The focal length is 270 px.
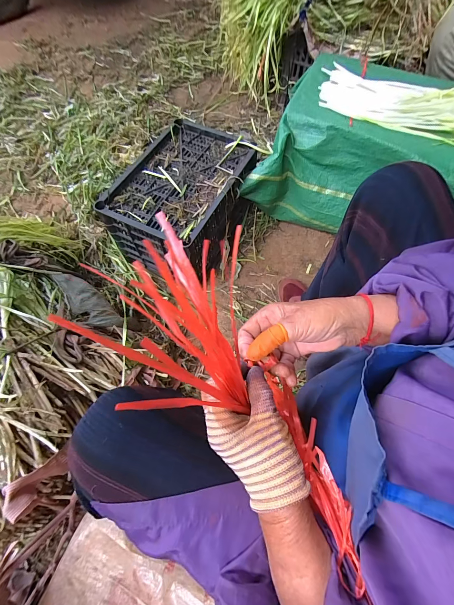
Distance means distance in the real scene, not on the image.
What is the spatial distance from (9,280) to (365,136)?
824 millimetres

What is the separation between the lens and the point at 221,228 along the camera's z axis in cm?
76.1

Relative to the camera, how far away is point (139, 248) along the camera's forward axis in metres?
0.739

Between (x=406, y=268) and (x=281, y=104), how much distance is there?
3.510 feet

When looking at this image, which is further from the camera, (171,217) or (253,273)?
(253,273)

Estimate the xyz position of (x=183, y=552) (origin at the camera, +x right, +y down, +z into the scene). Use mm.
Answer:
(-39, 227, 245)

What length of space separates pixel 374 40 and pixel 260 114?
0.424 metres

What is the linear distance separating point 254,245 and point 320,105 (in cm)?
39.5

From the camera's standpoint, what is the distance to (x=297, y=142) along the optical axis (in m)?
0.685

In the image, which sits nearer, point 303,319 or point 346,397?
point 303,319

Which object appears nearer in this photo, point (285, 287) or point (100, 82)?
point (285, 287)

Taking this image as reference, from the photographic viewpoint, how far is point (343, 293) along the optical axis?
50.4cm

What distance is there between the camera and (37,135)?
1045mm

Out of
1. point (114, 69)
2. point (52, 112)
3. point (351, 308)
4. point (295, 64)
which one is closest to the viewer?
point (351, 308)

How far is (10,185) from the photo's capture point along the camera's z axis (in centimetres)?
95.4

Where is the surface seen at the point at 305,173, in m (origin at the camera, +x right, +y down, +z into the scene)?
(0.218, -0.357, 0.742)

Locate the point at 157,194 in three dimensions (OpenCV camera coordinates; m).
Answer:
(-0.177, -0.276, 0.688)

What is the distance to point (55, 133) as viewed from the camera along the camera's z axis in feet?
3.408

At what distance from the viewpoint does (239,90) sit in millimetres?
1134

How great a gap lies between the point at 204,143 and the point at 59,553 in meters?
1.023

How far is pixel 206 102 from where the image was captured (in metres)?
1.156

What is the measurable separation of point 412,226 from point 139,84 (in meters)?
1.314

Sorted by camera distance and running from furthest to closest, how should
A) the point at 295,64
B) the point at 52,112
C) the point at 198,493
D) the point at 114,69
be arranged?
the point at 114,69 → the point at 52,112 → the point at 295,64 → the point at 198,493
